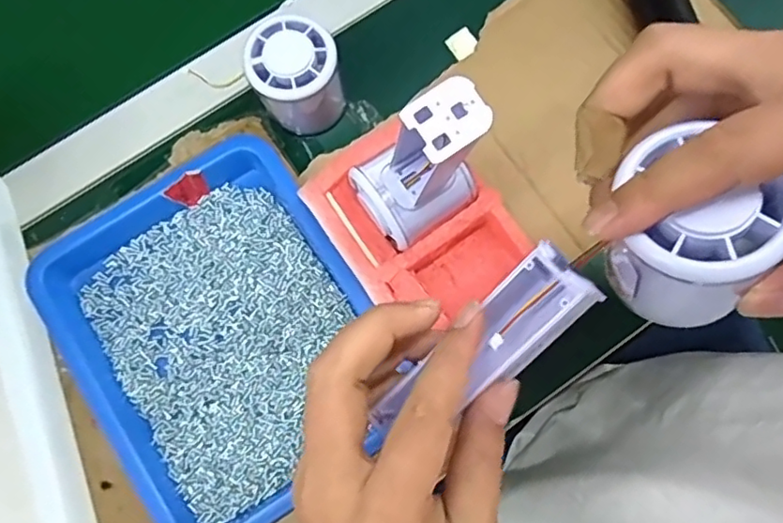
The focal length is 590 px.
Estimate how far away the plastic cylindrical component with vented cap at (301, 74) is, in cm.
39.4
